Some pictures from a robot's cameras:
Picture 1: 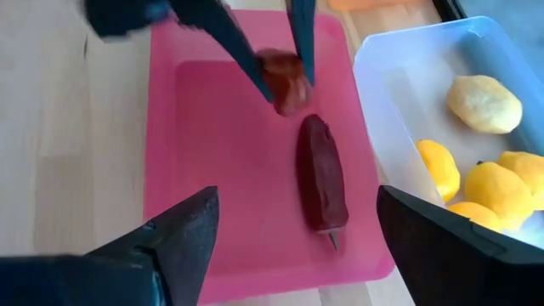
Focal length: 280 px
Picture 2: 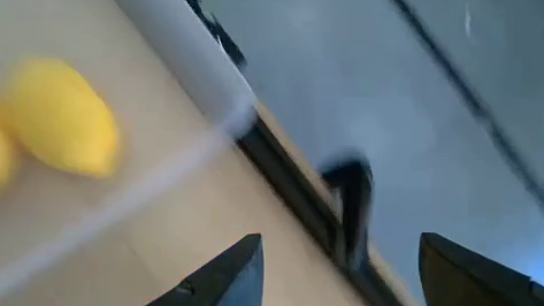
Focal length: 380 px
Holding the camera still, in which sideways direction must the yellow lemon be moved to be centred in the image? right
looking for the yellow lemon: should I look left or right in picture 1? right
